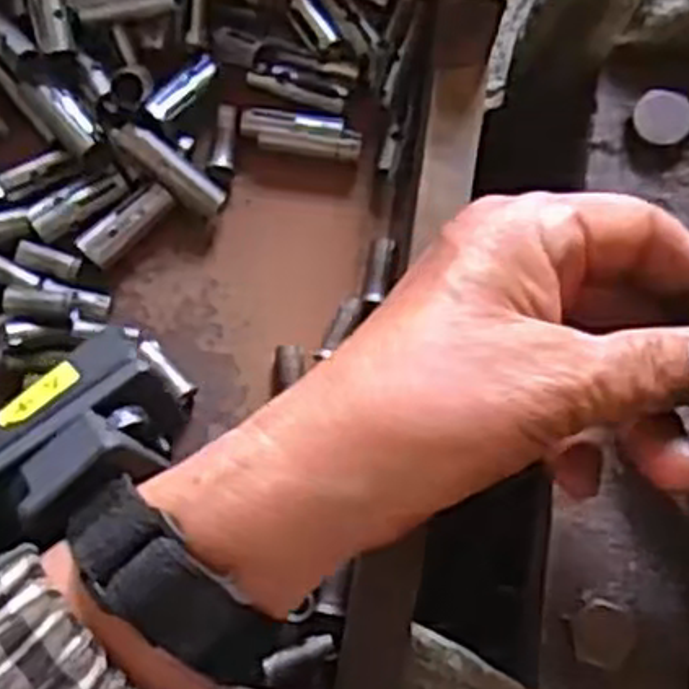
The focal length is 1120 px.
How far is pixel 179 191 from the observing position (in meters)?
0.40

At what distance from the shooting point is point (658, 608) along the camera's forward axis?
13.47 inches

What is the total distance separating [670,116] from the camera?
0.38m

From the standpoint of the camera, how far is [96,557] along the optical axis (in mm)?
256

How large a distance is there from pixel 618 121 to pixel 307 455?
0.19 m

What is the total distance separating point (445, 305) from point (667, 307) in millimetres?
71

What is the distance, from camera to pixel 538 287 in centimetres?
28.2

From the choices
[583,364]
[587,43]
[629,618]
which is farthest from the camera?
[587,43]

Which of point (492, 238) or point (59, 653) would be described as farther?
point (492, 238)

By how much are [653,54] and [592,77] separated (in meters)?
0.02

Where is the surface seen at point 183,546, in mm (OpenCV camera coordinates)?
(-37, 47, 253)

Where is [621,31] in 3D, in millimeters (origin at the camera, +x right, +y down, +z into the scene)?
(89, -101, 385)

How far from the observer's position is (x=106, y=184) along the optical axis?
40.0 centimetres

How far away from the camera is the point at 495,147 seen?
439 mm

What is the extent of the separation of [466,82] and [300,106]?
0.245 ft

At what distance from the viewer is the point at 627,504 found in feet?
1.17

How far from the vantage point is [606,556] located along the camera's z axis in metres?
0.35

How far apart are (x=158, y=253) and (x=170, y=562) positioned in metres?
0.18

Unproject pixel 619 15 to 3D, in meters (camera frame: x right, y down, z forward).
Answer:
(0.089, -0.106, 0.384)

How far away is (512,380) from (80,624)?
0.12m

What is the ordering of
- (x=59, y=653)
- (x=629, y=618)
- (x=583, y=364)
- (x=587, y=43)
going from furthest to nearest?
(x=587, y=43)
(x=629, y=618)
(x=583, y=364)
(x=59, y=653)

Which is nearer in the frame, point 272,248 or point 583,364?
point 583,364
